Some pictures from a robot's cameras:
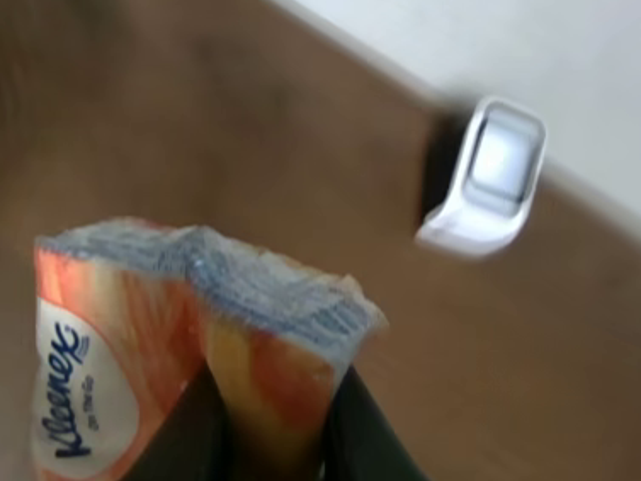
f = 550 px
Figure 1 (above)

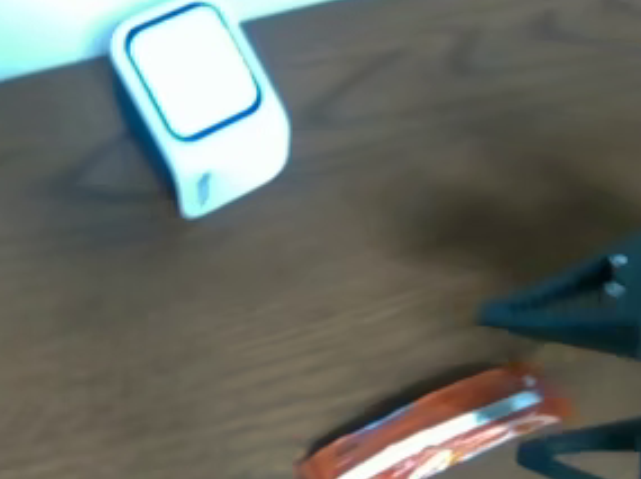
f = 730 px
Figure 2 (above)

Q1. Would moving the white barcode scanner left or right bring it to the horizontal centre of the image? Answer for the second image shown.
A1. right

